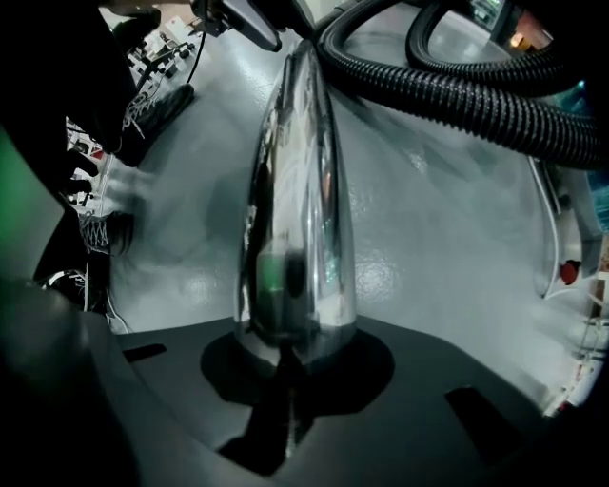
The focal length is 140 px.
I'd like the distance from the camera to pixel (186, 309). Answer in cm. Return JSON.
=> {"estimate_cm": 12.8}
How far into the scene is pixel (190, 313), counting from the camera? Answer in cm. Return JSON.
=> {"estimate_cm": 12.7}
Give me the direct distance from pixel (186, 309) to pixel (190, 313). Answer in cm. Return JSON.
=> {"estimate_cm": 0.6}
